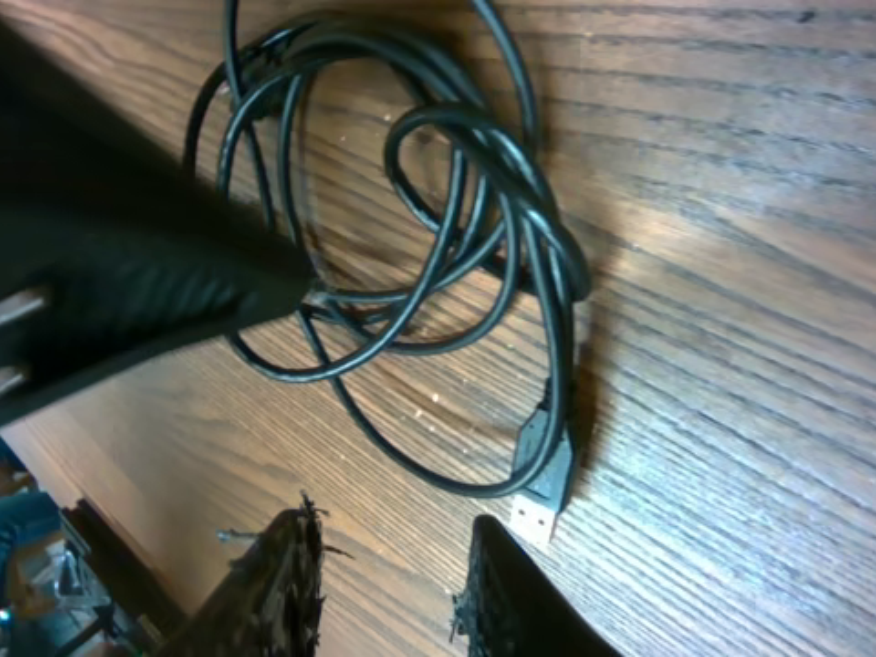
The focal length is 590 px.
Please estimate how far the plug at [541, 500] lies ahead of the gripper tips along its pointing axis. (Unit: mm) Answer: Approx. 58mm.
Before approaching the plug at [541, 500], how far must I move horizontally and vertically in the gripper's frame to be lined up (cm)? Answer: Move 3.9cm right and 4.2cm down.
